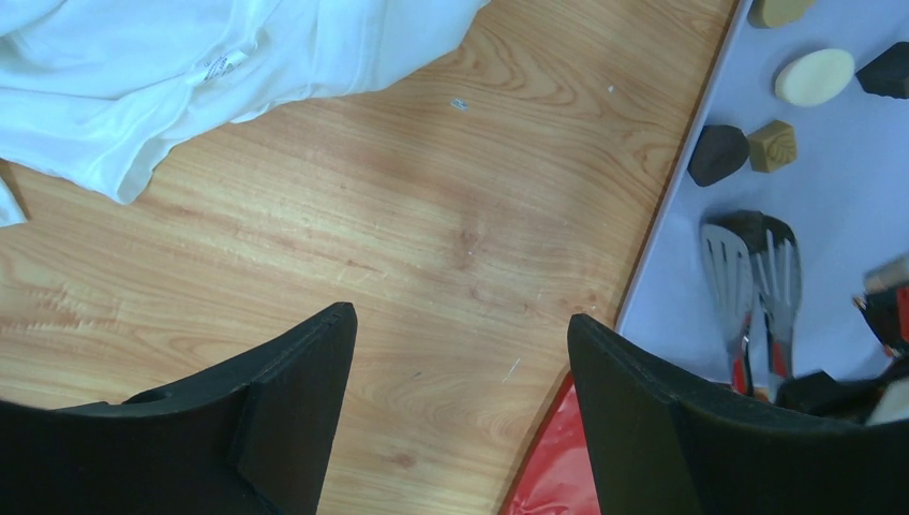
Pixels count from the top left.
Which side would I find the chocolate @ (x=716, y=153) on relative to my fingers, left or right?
Right.
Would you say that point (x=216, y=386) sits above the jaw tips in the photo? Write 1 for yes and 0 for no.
0.
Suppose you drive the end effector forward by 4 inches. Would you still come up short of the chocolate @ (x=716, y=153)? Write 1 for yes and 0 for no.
1
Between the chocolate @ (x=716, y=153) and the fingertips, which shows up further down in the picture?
The fingertips.
